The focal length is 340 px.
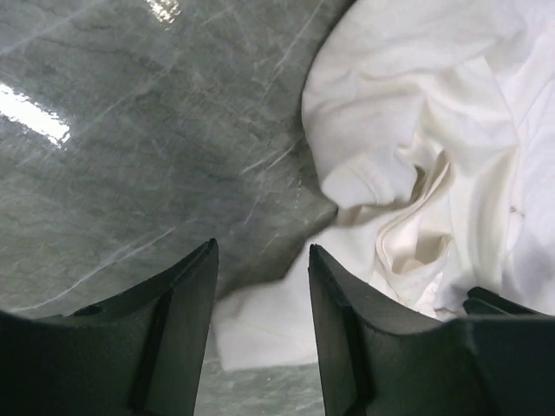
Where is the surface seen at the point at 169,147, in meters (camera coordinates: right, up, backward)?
(-0.054, 0.032, -0.172)

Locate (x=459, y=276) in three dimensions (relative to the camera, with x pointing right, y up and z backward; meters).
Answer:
(0.176, -0.063, -0.324)

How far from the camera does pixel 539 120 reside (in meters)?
0.273

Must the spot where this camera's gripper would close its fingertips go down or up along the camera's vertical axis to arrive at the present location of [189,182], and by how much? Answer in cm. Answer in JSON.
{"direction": "up", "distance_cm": 3.3}

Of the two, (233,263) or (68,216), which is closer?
(68,216)

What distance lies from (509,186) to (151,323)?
0.293m

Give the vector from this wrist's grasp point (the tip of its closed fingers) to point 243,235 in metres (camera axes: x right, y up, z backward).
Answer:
(-0.015, 0.002, -0.064)

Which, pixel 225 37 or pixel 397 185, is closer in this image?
pixel 225 37

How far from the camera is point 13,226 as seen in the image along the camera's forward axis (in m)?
0.160

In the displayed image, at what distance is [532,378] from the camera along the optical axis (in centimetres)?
3.0

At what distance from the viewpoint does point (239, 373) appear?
10.74 inches

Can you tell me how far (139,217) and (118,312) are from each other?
11.8 centimetres

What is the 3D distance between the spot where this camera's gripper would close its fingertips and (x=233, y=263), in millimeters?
76

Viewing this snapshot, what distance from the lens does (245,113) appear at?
0.180 m

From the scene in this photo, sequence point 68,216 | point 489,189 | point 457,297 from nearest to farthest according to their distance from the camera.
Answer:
point 68,216 < point 489,189 < point 457,297

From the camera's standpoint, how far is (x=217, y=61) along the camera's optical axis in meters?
0.163

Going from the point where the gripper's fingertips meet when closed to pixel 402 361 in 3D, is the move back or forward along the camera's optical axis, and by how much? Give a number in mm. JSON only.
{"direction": "back", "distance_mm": 101}

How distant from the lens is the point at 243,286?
0.763 feet

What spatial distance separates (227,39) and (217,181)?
73 mm

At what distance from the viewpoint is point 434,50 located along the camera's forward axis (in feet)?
0.639

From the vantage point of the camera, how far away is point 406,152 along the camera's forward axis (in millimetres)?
219

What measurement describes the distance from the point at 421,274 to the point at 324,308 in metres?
0.199

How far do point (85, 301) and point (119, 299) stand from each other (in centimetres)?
13.1

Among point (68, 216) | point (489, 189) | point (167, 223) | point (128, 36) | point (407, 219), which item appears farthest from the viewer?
point (489, 189)

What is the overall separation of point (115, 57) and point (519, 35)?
237 millimetres

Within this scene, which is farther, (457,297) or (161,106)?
(457,297)

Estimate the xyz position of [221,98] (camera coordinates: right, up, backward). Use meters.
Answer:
(-0.028, 0.057, -0.171)
